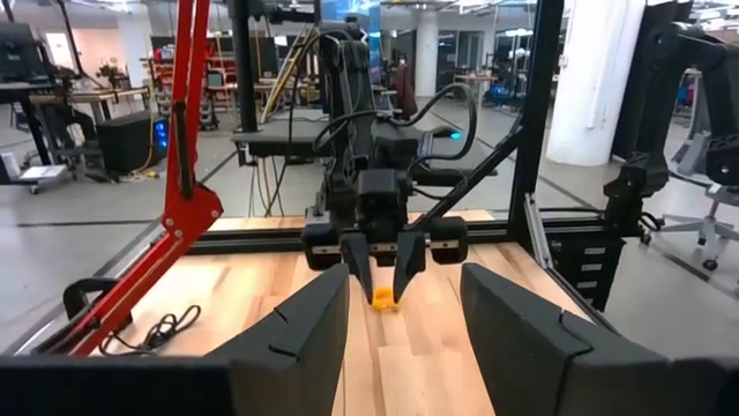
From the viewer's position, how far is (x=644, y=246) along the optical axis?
271.2cm

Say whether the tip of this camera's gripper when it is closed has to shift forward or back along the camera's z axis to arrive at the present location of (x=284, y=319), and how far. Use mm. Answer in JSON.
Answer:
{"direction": "back", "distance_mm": 40}

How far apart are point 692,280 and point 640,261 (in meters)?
0.290

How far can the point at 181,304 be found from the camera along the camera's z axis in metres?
0.588

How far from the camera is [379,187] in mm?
403

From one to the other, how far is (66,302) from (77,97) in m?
5.187

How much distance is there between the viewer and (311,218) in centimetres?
86.4

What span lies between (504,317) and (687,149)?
11.042 feet

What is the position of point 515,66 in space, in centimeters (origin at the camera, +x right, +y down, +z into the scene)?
(201.2, -204.6, 524.1)

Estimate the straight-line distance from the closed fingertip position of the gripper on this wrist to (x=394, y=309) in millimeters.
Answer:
485

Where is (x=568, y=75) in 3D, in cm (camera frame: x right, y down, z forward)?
(231.3, -160.5, 438.1)

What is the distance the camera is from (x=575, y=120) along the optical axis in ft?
14.773

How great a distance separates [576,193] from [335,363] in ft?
13.512

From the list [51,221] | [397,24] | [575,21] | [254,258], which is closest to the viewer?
[254,258]

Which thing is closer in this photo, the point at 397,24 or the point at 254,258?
the point at 254,258

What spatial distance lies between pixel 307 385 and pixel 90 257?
11.321 feet

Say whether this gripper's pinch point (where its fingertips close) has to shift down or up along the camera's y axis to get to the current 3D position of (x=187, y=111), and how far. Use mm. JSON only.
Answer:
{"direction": "up", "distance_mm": 102}

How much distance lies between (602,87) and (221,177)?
4.490 m

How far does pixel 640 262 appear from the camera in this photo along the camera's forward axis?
249.9 centimetres

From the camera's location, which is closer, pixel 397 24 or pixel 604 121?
pixel 604 121

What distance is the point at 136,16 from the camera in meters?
5.076

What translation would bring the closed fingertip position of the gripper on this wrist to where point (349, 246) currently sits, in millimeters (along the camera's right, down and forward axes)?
(-36, 19, 302)

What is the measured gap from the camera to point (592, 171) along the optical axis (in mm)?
4410

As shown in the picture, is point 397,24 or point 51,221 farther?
point 397,24

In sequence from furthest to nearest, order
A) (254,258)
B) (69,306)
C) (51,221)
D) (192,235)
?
1. (51,221)
2. (254,258)
3. (69,306)
4. (192,235)

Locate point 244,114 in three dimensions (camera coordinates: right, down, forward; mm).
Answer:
(-405, -305, 1175)

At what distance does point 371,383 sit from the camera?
443 millimetres
